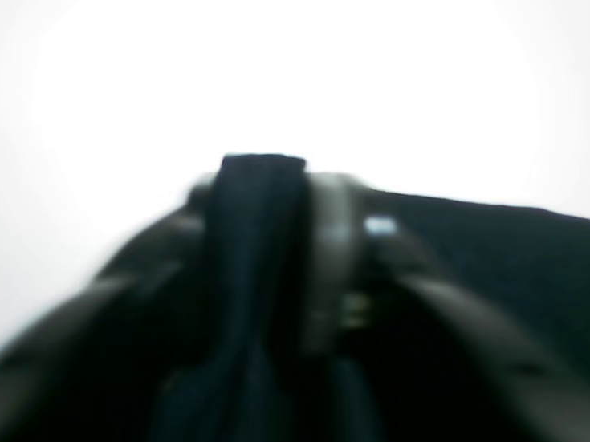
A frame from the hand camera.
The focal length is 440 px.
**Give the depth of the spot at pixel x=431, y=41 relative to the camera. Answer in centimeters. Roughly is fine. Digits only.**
15

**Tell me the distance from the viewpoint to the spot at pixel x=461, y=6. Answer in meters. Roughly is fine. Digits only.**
0.15

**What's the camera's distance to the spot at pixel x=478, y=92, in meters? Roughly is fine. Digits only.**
0.15

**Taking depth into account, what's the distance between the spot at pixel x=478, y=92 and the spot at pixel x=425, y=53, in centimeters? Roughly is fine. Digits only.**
2

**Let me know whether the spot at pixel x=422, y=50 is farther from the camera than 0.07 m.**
yes

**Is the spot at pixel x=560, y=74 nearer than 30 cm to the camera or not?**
yes

